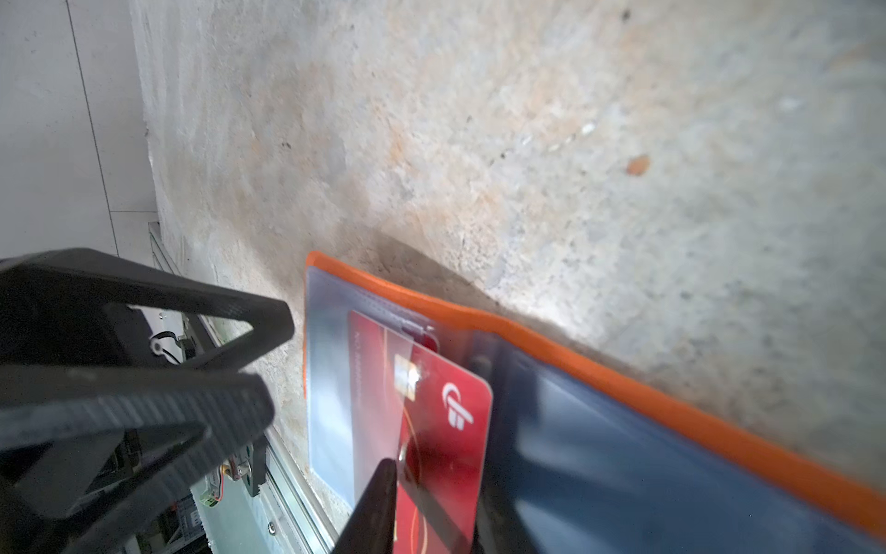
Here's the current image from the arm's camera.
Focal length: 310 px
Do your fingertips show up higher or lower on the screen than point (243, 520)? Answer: higher
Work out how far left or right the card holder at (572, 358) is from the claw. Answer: right by 3.5 centimeters
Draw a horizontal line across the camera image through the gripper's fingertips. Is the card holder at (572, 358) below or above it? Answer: above
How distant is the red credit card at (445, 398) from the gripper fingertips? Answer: 3.3 centimeters
